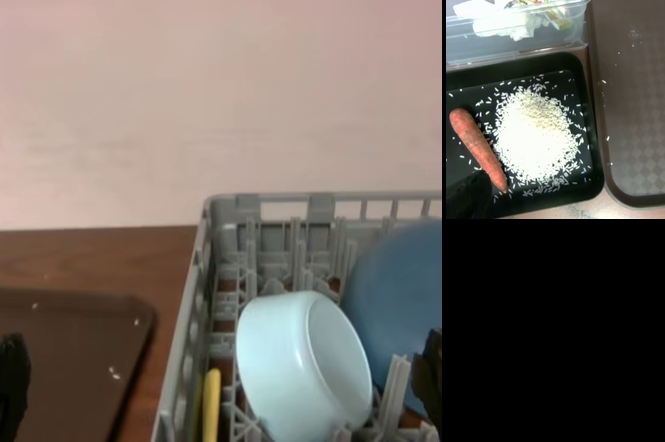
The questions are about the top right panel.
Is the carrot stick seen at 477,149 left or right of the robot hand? left
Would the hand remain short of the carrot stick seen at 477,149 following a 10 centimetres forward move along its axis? yes
